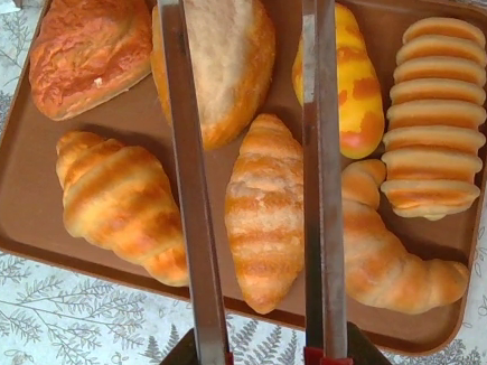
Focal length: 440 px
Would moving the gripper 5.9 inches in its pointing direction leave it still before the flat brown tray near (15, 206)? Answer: yes
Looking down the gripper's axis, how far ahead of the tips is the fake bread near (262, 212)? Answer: 18.0 centimeters
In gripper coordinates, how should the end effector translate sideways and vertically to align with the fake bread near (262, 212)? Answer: left: 0.3 centimeters and down: 6.5 centimeters
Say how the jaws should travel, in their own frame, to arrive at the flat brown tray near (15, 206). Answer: left: 20.6 centimeters, down: 9.4 centimeters and forward: 24.2 centimeters
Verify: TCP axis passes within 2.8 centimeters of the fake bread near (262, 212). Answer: no
